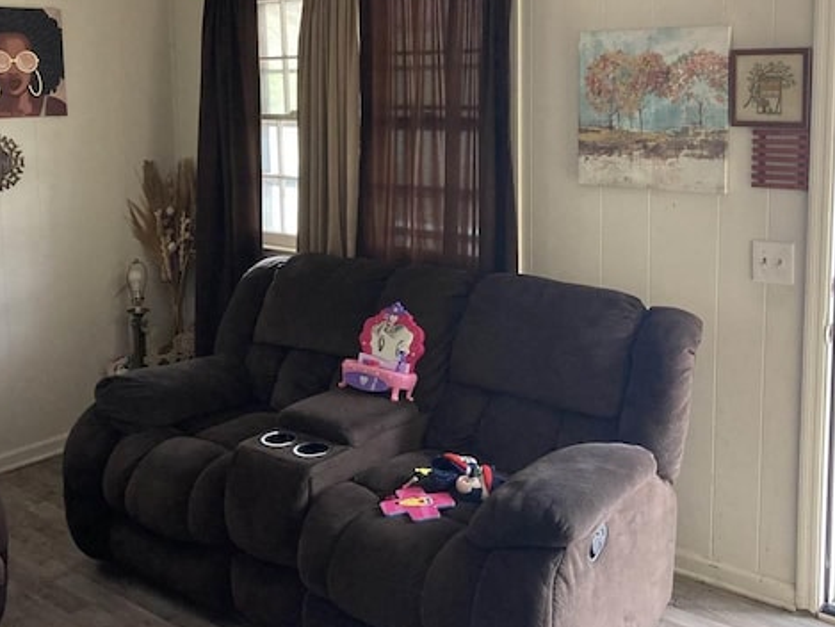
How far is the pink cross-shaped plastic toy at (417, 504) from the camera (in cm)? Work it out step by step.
Endpoints: (386, 497), (453, 507)
Actual size ≈ 18.3 cm
Size in pixels = √((453 − 386)² + (507 − 497)²) = 68 px
Focal length ≈ 930 px
Distance = focal length × actual size / size in pixels = 930 × 18.3 / 68 = 250.3 cm
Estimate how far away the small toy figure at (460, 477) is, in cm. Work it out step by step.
Endpoints: (416, 467), (499, 485)
Actual size ≈ 23.9 cm
Size in pixels = √((499 − 416)² + (485 − 467)²) = 85 px
Distance = focal length × actual size / size in pixels = 930 × 23.9 / 85 = 261.5 cm
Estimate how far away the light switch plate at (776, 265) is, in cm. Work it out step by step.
Endpoints: (773, 241), (773, 284)
Actual size ≈ 13.3 cm
Size in pixels = 284 − 241 = 43 px
Distance = focal length × actual size / size in pixels = 930 × 13.3 / 43 = 287.7 cm
